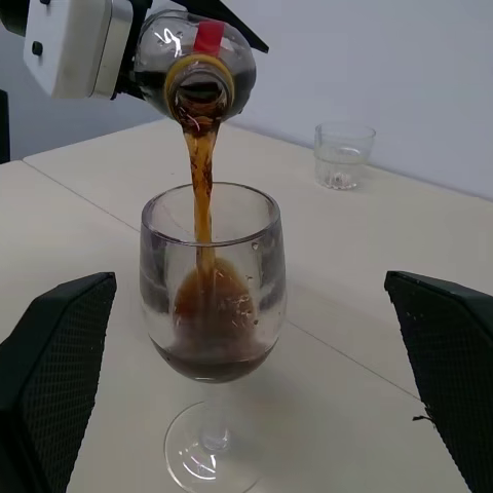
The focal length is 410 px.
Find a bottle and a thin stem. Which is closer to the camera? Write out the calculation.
Bottle: at (193, 59), depth ≈ 16.0 cm
Thin stem: at (214, 435), depth ≈ 26.4 cm
Compare the depths: 16.0 < 26.4
Answer: bottle
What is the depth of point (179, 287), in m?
0.161
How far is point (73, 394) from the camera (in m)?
0.074
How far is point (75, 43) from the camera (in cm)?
14.4
